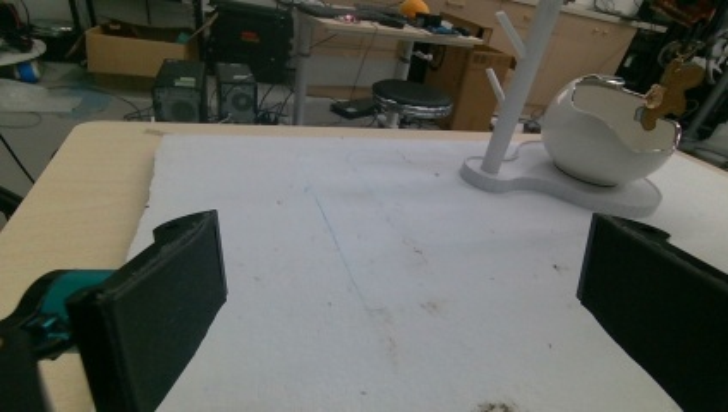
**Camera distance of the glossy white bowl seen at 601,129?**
37.7 centimeters

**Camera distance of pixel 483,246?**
31.5 centimeters

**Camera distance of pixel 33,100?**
205.0 centimeters

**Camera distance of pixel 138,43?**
217.3 centimeters

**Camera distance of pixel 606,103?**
44.4 centimeters

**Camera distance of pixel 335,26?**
143.7 centimeters

